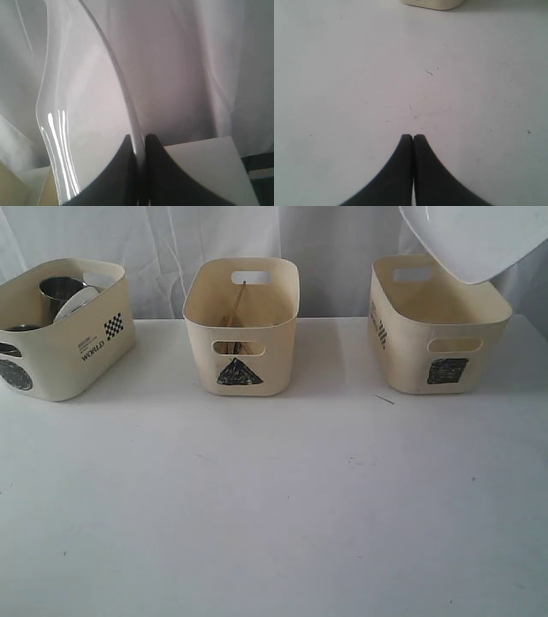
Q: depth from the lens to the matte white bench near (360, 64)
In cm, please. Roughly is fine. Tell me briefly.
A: Looks like 36 cm.
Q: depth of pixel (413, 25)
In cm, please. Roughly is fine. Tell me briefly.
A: Looks like 43 cm.
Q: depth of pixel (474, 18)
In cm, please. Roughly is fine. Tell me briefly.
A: Looks like 42 cm.
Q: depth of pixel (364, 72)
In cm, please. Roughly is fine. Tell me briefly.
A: Looks like 34 cm.
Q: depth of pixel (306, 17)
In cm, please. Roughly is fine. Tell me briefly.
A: Looks like 48 cm.
